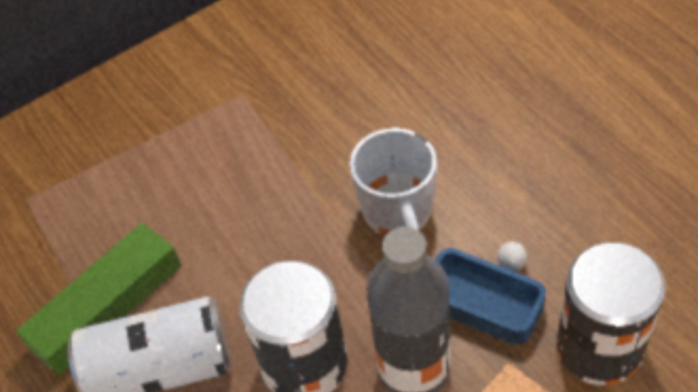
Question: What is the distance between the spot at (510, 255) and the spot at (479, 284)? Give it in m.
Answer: 0.038

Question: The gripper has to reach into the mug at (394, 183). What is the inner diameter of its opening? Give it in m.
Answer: 0.069

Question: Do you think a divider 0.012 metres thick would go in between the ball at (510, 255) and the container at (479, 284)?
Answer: nope

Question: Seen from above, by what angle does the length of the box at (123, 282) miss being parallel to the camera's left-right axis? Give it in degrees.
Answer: 48

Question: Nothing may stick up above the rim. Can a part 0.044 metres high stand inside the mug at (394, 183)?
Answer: yep

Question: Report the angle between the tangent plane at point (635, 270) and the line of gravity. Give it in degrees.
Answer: 90

